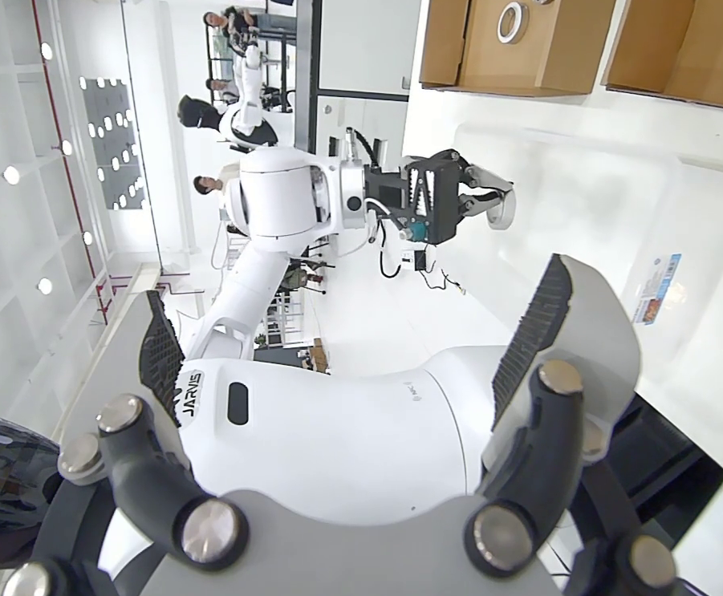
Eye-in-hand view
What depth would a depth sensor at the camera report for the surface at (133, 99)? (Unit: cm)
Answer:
493.2
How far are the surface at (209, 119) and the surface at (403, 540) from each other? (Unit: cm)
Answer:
235.6
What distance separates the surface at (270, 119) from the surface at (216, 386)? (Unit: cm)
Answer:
202.2
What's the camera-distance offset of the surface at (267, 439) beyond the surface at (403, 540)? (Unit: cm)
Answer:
37.1
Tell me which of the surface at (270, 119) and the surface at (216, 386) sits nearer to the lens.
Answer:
surface at (216, 386)
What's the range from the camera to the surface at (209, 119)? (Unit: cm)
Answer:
201.7
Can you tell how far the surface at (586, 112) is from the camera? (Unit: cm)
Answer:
39.9
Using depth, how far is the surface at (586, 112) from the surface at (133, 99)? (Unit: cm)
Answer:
615.9
